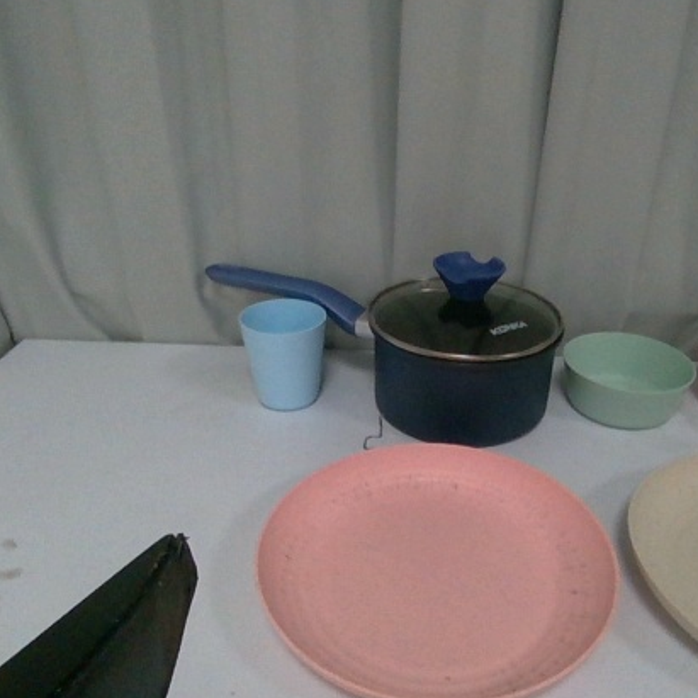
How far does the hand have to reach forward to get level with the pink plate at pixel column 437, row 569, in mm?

~256mm.

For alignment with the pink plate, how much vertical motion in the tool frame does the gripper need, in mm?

254mm down.

